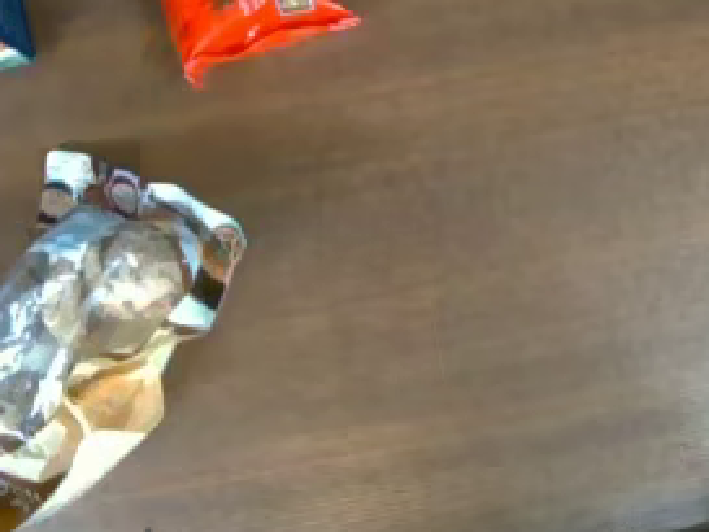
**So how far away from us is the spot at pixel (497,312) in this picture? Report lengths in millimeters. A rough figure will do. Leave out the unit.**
428

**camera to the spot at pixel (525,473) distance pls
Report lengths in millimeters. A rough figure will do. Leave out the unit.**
429

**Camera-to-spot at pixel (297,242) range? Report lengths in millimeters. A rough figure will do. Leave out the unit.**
429

